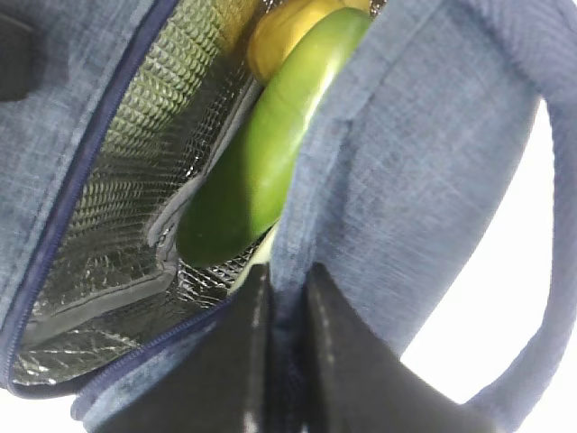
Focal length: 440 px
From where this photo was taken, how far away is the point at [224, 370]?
Around 7 centimetres
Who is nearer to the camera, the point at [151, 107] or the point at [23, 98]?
The point at [23, 98]
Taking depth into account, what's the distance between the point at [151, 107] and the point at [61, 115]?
Around 6 centimetres
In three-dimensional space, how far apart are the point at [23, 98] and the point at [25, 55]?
Around 1 centimetre
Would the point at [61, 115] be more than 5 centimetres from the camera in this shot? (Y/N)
Y
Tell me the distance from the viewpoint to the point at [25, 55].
Around 12 centimetres
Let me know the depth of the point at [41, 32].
Around 12 centimetres
